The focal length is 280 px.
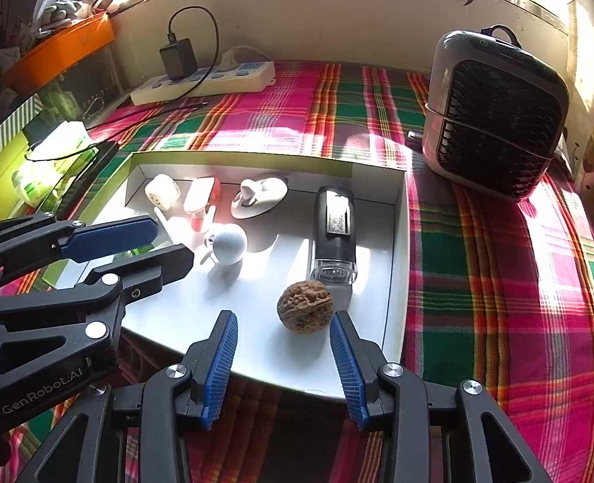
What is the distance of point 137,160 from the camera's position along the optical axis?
0.745 ft

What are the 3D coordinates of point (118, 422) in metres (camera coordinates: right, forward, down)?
(-0.052, 0.056, 0.054)

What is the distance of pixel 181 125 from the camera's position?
0.310 m

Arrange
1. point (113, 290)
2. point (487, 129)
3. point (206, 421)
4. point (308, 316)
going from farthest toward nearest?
point (487, 129)
point (308, 316)
point (113, 290)
point (206, 421)

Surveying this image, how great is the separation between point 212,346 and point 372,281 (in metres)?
0.111

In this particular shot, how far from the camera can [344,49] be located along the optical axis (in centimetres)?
39.1

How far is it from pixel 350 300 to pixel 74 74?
1.963 ft

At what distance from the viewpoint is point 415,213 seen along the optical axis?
200 mm

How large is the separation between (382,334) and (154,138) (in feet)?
1.094

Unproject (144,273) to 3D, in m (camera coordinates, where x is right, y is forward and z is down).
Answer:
(-0.066, 0.106, 0.013)

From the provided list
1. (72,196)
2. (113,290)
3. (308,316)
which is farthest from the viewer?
(72,196)

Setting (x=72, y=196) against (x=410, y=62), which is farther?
(x=410, y=62)

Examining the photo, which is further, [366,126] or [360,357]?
[366,126]

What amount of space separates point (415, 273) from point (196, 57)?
1.758 ft

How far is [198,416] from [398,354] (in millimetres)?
87

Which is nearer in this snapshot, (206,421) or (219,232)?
(206,421)

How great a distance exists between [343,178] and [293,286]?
0.092 metres

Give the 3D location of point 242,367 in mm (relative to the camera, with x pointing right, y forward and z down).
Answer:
(-30, 142, 71)

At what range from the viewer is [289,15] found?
0.355 meters

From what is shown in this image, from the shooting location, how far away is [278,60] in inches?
16.73

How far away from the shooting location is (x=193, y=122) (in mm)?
308

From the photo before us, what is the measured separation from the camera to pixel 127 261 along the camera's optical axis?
0.331 ft

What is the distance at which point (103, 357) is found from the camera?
0.066 metres
